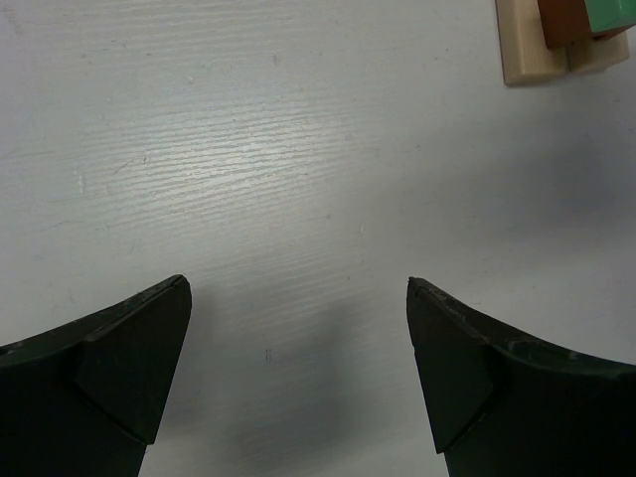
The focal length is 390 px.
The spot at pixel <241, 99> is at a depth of 7.7 in.
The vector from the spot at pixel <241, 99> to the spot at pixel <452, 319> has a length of 6.0 in.
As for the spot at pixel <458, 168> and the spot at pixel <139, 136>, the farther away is the spot at pixel <458, 168>.
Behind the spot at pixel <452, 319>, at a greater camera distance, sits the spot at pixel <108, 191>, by 3.3 in.
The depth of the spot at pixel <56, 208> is 7.1 in.
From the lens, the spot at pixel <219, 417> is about 7.7 in away.
